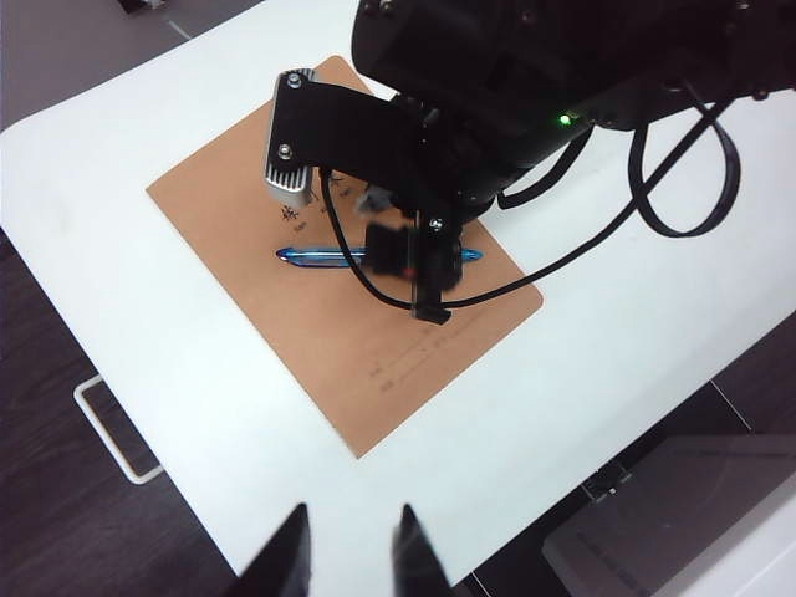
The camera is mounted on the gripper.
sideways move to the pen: 0.065 meters left
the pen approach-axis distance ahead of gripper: 0.310 meters
